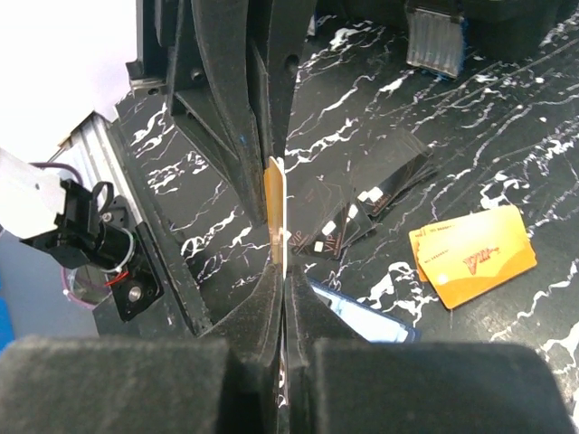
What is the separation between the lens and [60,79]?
65.9cm

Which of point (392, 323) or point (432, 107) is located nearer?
point (392, 323)

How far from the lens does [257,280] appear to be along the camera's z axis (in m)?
0.458

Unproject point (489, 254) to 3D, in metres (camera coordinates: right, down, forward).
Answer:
(0.181, 0.034, 0.353)

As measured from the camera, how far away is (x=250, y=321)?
88mm

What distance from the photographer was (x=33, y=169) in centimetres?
40.9

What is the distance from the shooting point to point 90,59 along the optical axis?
0.660 m

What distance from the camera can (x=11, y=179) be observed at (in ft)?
1.231

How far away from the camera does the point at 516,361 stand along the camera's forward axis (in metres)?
0.032

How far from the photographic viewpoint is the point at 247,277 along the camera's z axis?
46.6 centimetres

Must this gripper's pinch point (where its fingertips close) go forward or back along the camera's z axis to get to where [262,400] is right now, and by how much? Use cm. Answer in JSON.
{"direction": "back", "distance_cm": 10.0}

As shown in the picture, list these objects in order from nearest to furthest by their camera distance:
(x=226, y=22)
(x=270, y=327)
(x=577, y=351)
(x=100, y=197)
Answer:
(x=270, y=327), (x=226, y=22), (x=577, y=351), (x=100, y=197)

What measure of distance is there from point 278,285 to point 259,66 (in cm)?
10.0

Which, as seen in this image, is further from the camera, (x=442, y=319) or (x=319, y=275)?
(x=319, y=275)

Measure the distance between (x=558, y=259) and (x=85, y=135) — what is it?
754 millimetres

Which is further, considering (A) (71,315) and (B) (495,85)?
(A) (71,315)

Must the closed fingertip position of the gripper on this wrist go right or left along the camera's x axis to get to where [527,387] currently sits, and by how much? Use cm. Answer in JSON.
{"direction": "right", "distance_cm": 2.1}

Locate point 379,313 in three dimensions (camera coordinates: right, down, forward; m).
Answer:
(0.088, 0.094, 0.380)

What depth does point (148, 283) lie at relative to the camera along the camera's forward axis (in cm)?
52.0

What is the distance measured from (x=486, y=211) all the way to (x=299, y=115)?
265mm

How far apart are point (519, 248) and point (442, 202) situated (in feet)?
0.279

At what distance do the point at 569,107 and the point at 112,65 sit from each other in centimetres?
67.8

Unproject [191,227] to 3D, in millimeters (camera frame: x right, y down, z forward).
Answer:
(-133, 14, 532)

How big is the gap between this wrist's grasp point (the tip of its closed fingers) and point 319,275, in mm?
285

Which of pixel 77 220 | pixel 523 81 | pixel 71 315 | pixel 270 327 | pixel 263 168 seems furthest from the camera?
pixel 71 315

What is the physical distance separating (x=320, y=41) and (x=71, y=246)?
1.403ft

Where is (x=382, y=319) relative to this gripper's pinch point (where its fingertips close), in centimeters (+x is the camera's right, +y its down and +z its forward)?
(9.0, 7.7, 22.3)
